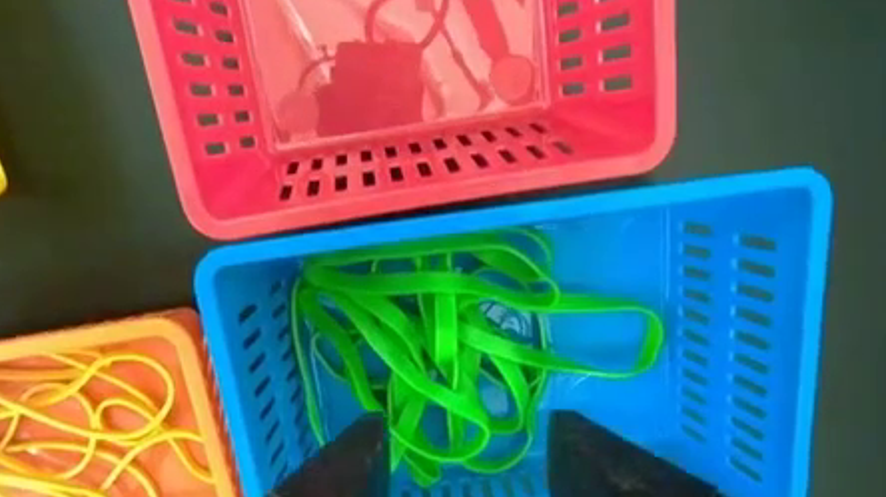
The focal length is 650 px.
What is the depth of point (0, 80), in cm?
19.1
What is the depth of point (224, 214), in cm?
15.1
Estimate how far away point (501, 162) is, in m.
0.159
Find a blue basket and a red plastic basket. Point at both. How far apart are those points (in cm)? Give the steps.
Blue basket: pixel (707, 248), depth: about 19.5 cm
Red plastic basket: pixel (334, 124), depth: about 19.5 cm
Gap in the image plane: about 11.9 cm
Depth gap = 19.5 - 19.5 = 0.0 cm
Total distance = sqrt(gap in the image plane^2 + depth gap^2) = sqrt(11.9^2 + 0.0^2) = 11.9 cm
